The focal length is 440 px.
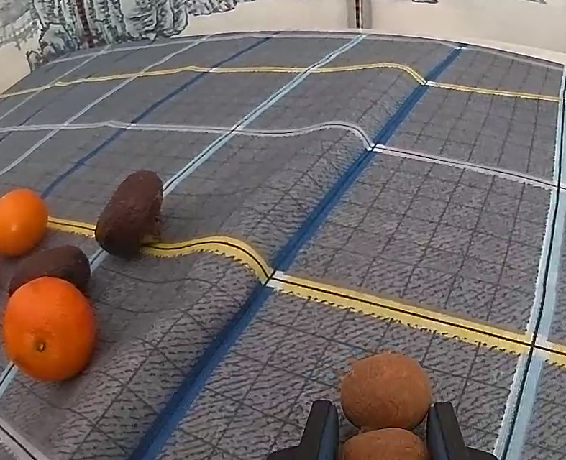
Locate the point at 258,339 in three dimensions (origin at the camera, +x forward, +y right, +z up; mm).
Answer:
(153, -9, -38)

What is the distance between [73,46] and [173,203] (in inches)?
27.85

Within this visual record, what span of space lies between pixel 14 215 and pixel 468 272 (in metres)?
0.227

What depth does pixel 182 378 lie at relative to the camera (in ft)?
0.471

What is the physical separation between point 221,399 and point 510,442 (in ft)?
0.303

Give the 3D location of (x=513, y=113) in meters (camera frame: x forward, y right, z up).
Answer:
(0.259, 0.148, 0.083)

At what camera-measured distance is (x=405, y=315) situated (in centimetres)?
15.0

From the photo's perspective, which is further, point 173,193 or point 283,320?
point 173,193

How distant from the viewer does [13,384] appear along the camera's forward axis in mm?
158

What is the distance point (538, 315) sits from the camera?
0.453ft

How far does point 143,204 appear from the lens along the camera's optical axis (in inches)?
7.65

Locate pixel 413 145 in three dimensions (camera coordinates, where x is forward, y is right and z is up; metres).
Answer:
(0.237, 0.071, 0.049)

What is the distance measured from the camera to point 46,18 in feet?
2.307

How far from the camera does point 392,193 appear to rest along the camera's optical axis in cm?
20.5

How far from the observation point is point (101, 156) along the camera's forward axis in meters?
0.298

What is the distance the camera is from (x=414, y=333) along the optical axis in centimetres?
14.3

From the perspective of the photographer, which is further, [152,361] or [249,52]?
[249,52]

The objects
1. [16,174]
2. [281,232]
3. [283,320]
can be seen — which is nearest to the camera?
[283,320]

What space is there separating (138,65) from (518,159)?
0.424 meters

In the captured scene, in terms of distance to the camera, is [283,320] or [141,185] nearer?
[283,320]

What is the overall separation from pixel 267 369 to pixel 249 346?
0.041 ft

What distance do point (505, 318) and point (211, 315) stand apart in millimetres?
106

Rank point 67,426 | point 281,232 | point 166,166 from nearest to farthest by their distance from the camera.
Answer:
point 67,426, point 281,232, point 166,166
